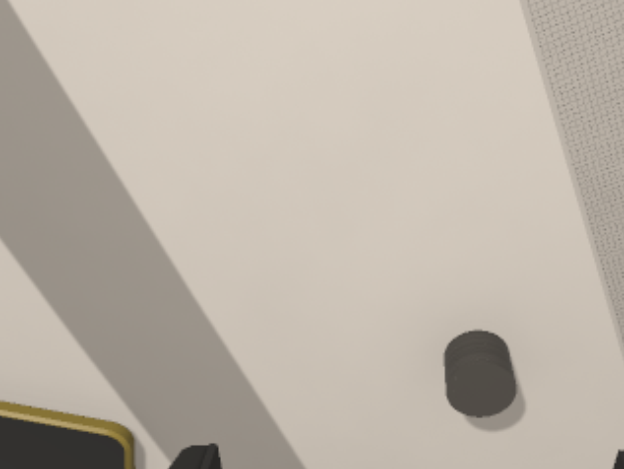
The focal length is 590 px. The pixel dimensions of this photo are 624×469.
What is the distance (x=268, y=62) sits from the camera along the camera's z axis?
19.7cm

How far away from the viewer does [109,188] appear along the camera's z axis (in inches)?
8.92

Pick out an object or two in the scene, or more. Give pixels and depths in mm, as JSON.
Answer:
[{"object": "cylinder", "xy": [479, 375], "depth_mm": 211}]

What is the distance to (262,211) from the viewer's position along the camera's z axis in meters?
0.221

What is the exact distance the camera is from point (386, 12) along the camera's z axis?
184 millimetres

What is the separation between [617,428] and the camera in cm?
23.8

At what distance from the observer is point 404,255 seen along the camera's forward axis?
21.9cm

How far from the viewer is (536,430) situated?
0.806ft
